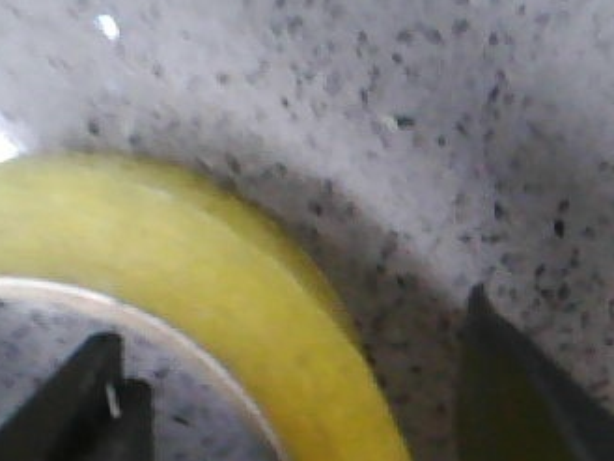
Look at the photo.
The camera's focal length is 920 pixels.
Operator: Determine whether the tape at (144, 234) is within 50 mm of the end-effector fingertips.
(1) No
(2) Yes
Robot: (2) Yes
